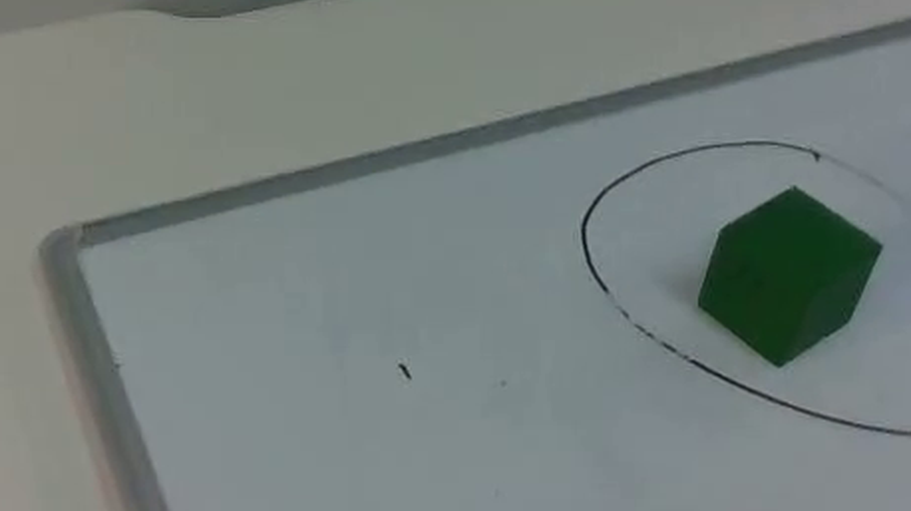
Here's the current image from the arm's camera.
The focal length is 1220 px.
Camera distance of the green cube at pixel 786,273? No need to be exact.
53 cm

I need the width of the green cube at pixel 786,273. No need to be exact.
7 cm

